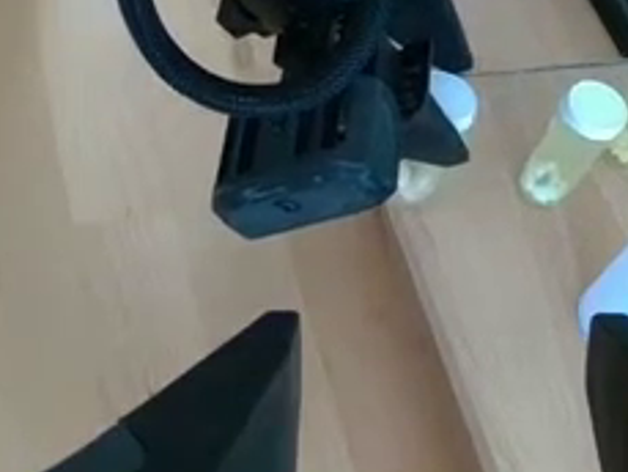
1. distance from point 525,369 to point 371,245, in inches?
4.1 inches
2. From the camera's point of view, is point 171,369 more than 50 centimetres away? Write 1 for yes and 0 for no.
0
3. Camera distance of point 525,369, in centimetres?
35.8 centimetres
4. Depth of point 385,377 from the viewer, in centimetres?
39.5 centimetres
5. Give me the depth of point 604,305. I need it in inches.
14.1 inches
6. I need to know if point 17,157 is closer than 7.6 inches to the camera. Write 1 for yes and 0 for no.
0
